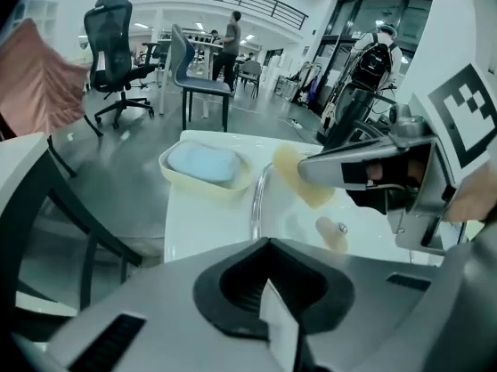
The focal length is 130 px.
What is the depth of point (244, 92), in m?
2.820
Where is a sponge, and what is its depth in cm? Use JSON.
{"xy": [286, 157], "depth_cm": 16.6}
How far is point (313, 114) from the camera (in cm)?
345.8
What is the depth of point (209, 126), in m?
1.200
